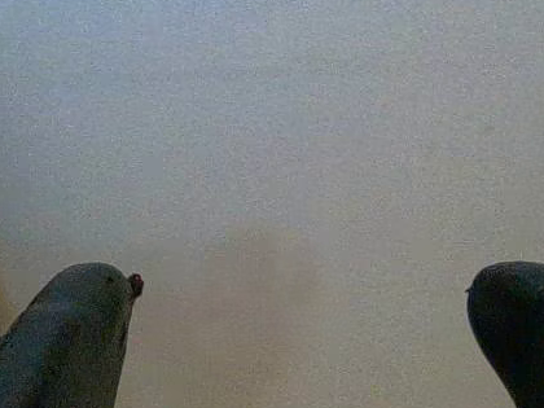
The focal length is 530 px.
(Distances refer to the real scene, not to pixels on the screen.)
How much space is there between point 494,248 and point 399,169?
141 millimetres

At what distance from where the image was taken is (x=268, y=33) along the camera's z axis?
0.432 metres

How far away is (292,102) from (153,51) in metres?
0.124

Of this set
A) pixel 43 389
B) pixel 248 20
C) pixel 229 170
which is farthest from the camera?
pixel 229 170

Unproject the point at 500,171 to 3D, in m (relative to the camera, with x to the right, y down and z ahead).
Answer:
(0.211, -0.029, 0.493)

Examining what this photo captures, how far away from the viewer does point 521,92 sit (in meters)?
0.455

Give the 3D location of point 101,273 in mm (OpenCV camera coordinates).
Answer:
(-30, 13, 94)

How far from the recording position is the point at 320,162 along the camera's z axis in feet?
1.603

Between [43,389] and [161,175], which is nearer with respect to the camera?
[43,389]

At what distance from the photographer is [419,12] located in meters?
0.415

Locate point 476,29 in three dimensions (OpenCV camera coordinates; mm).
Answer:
(159, -136, 421)

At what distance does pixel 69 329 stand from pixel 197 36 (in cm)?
39.8

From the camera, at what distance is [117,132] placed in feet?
1.614

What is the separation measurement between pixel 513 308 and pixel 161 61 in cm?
41.4

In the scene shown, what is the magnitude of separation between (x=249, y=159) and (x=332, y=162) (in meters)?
0.076

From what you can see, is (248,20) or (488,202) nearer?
(248,20)

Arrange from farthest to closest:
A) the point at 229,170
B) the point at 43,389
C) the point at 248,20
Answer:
the point at 229,170, the point at 248,20, the point at 43,389

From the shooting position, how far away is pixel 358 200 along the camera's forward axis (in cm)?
51.1

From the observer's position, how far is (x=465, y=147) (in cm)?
48.0

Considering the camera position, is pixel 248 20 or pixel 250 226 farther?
pixel 250 226

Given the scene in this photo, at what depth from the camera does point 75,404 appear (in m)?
0.072

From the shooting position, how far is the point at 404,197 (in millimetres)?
508

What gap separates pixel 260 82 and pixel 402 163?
0.149 metres
